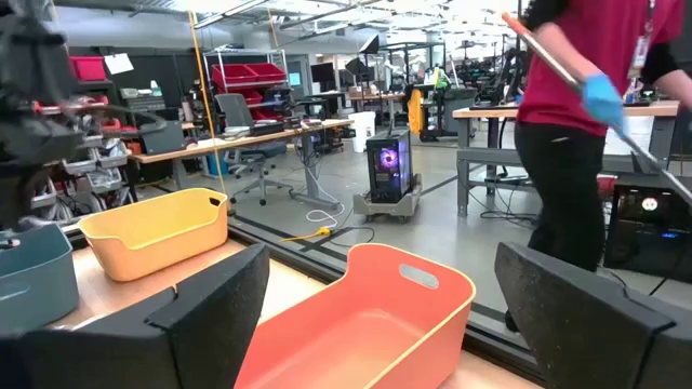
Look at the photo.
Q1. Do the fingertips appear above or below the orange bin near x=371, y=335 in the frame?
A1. Above.

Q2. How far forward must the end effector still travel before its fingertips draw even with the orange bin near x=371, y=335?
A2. 18.3 centimetres.

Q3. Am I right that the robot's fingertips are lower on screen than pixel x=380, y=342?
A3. No.

